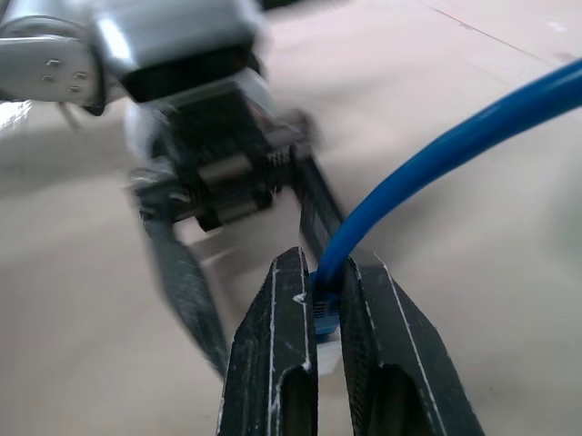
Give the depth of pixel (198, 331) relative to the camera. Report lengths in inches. 4.2
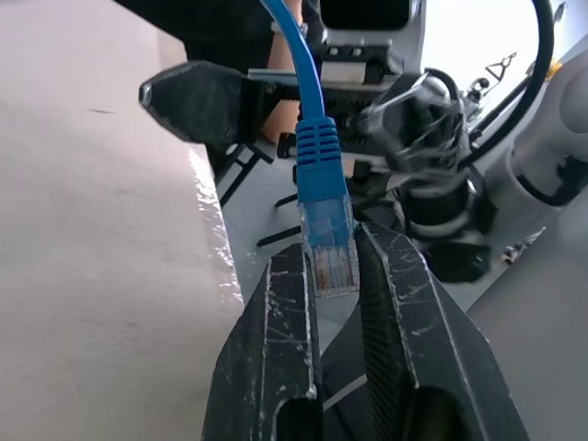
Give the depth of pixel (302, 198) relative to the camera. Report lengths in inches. 4.1
